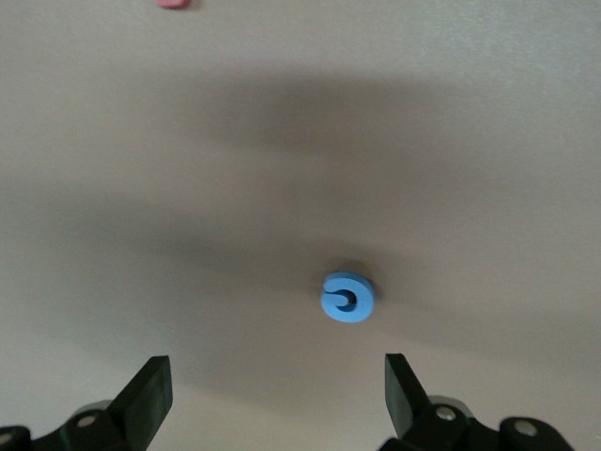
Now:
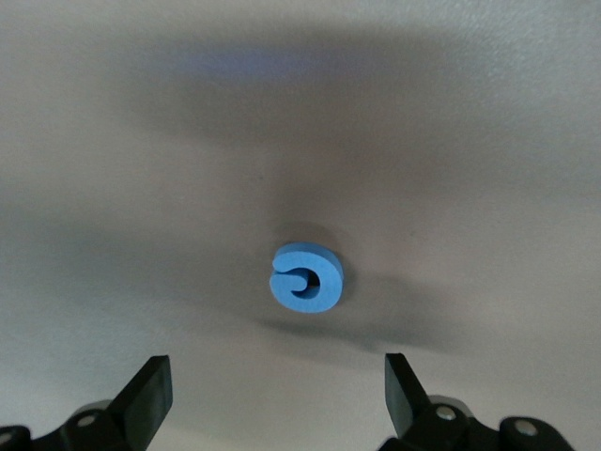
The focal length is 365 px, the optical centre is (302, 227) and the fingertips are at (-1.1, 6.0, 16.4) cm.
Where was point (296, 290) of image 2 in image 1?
[340, 305]
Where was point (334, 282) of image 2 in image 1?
[367, 300]
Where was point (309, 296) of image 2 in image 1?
[349, 310]
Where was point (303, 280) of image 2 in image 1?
[345, 298]
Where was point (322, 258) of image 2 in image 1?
[359, 283]
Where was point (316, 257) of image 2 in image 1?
[355, 283]
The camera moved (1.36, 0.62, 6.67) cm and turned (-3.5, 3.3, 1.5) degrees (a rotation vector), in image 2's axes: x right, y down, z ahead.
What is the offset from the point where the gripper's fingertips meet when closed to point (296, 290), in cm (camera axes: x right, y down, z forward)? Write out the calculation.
Match in image 1: (340, 305)
Lens distortion: small
Corrected for the turn = (340, 305) rotated by (3.5, -3.3, -1.5) degrees = (320, 281)
Shift in x = 320 − 296 = 24 px
Pixels from centre = 320 − 302 = 18 px
Depth = (focal length × move right − pixels from centre × move ahead) ÷ shift = (365 × 1.36 − 18 × 6.67) ÷ 24 = (496.4 − 120.06) ÷ 24 = 376.34 ÷ 24 = 15.7 cm
Right of the camera = (x − centre x) × depth ÷ focal length = (296 − 302) × 15.7 ÷ 365 = -0.3 cm
Down from the camera = (y − centre y) × depth ÷ focal length = (290 − 227) × 15.7 ÷ 365 = 2.7 cm
From the fingertips = (right, down, depth) − fingertips = (-0.3, 2.7, 15.7) − (-1.1, 6.0, 16.4) = (0.8, -3.3, -0.7) cm
If I closed now, would that point be between the fingertips? no
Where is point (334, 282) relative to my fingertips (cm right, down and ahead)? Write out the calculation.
Match in image 1: (367, 300)
Lens distortion: small
Corrected for the turn = (367, 300) rotated by (3.5, -3.3, -1.5) degrees = (347, 275)
Shift in x = 347 − 334 = 13 px
Pixels from centre = 347 − 302 = 45 px
Depth = (focal length × move right − pixels from centre × move ahead) ÷ shift = (365 × 1.36 − 45 × 6.67) ÷ 13 = (496.4 − 300.15) ÷ 13 = 196.25 ÷ 13 = 15.1 cm
Right of the camera = (x − centre x) × depth ÷ focal length = (334 − 302) × 15.1 ÷ 365 = 1.3 cm
Down from the camera = (y − centre y) × depth ÷ focal length = (282 − 227) × 15.1 ÷ 365 = 2.3 cm
From the fingertips = (right, down, depth) − fingertips = (1.3, 2.3, 15.1) − (-1.1, 6.0, 16.4) = (2.4, -3.7, -1.3) cm
If I closed now, would that point be between the fingertips? no
